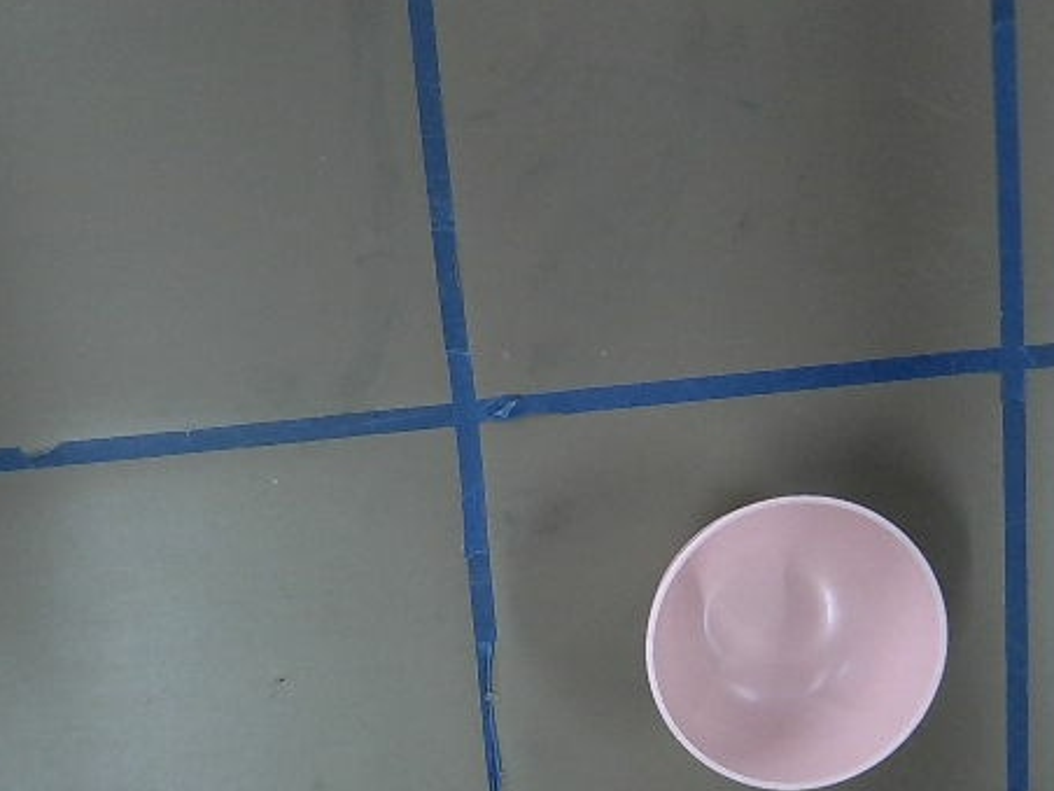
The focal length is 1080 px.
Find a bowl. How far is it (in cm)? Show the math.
Location: (798, 642)
Edge pixels: (797, 498), (797, 789)
Size in the image = 789 - 498 = 291 px
Physical size: about 11.8 cm
Depth = focal length * physical size / size in the image = 1080 * 11.8 / 291 = 43.8 cm
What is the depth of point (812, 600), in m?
0.473
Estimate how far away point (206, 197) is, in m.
0.443
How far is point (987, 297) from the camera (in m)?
0.458
